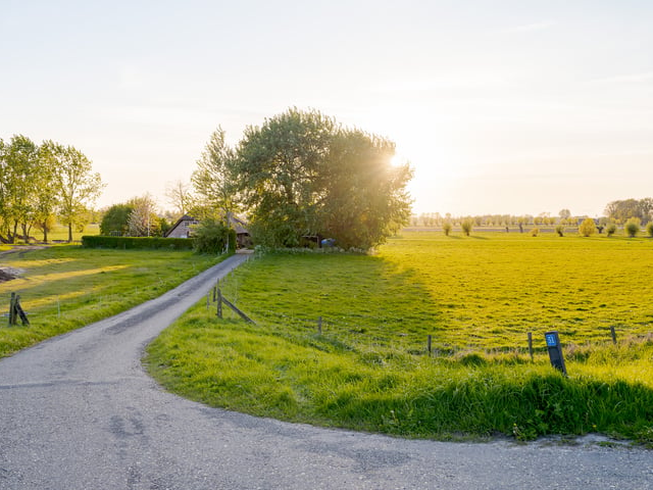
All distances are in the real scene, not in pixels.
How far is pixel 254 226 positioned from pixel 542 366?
52282 millimetres

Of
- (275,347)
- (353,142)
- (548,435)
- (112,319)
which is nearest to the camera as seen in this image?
(548,435)

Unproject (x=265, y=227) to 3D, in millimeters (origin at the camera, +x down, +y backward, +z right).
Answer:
(-2242, -59269, -7593)

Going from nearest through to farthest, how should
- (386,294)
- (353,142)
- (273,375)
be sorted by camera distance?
(273,375), (386,294), (353,142)

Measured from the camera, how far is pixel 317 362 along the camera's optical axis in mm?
12541

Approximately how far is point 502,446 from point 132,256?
201 ft

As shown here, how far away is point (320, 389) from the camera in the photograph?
32.8 ft

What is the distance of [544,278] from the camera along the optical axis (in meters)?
39.1

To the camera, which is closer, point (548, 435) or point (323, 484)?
point (323, 484)

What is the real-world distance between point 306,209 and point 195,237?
60.7 feet

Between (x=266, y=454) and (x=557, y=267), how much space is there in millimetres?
45994

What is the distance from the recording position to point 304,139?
57.2 m

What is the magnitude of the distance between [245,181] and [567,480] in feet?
180

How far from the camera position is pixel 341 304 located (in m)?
27.1

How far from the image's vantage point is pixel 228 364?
12.5 metres

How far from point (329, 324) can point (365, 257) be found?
34.8 metres

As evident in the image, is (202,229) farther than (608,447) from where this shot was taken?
Yes

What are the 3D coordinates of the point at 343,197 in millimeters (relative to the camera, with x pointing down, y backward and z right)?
(-5671, -56487, 2011)

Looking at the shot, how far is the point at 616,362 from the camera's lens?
13268 mm

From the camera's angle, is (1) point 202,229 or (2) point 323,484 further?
(1) point 202,229

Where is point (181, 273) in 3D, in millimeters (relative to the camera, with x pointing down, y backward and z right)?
(2404, -40739, -12487)

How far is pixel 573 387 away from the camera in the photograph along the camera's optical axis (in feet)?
27.1

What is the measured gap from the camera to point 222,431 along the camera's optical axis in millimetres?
8411
